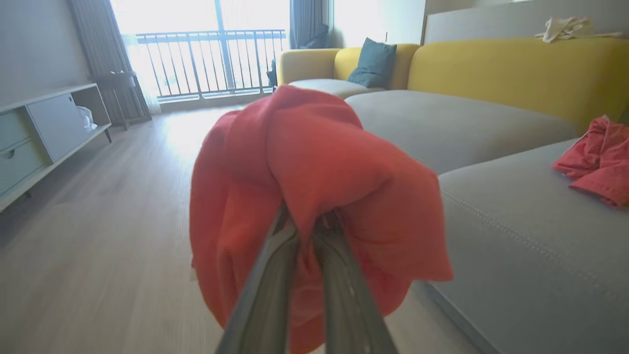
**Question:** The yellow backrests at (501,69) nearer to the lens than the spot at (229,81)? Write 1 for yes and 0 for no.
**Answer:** 1

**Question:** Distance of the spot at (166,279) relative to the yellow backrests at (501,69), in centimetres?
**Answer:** 166.7

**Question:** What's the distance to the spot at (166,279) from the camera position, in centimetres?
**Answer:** 76.2

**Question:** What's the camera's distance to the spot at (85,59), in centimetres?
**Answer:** 240.8

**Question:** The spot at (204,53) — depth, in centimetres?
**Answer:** 310.0

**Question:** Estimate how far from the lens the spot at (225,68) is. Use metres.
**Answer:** 3.264

